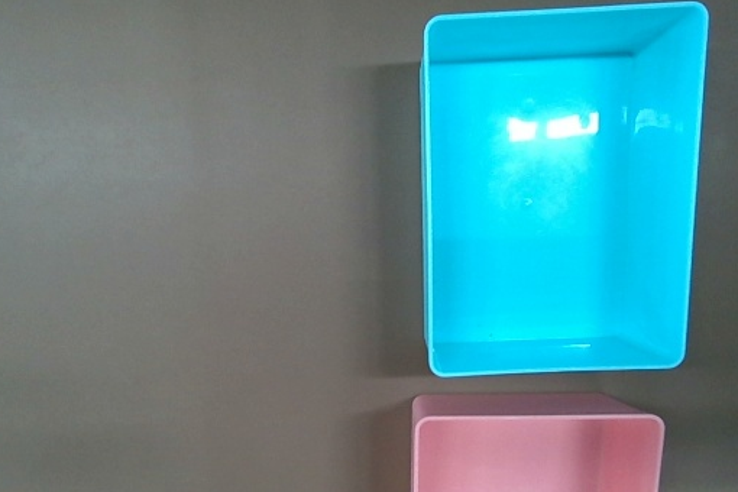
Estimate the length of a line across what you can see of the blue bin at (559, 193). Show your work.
Real size ≈ 32.4 cm
Opposite edges: (563, 9), (569, 371)
Size in pixels = √((569 - 563)² + (371 - 9)²) = 362 px
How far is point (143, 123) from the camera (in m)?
0.59
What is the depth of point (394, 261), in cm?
61.2
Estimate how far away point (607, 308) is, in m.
0.62
